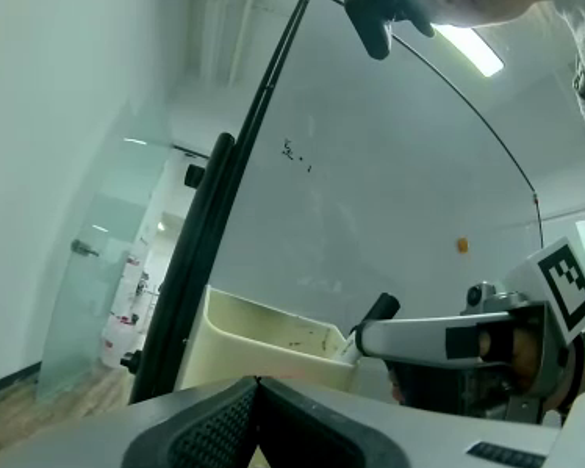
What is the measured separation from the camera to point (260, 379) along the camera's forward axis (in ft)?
0.307

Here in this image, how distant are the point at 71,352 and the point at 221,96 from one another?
3143mm

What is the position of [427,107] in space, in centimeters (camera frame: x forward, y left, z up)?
(51.9, -32.9, 30.8)

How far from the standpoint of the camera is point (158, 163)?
2.283m

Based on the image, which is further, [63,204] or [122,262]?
[122,262]

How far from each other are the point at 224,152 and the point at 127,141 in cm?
203.0

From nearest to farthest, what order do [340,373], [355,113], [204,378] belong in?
[204,378] → [340,373] → [355,113]

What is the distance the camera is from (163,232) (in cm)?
256.5

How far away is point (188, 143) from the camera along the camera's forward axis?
2.381 meters

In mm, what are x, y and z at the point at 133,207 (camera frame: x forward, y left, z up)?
(1961, 1502, 292)

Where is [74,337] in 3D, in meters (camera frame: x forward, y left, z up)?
(1.241, 1.662, -0.762)

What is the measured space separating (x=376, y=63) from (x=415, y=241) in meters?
0.402

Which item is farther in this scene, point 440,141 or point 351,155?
point 440,141

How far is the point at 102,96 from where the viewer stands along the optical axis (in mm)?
1208

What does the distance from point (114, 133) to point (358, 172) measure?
6.404 feet

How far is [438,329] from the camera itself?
0.134 meters

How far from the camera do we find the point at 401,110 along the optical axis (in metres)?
0.455

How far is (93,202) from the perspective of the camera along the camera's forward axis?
1.373 meters

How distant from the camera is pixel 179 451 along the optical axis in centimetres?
4.5

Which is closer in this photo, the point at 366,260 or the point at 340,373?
the point at 340,373

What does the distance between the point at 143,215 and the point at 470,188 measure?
253.9 cm

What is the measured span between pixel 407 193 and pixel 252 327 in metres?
0.343

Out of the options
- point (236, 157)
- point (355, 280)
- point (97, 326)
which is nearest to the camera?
point (236, 157)
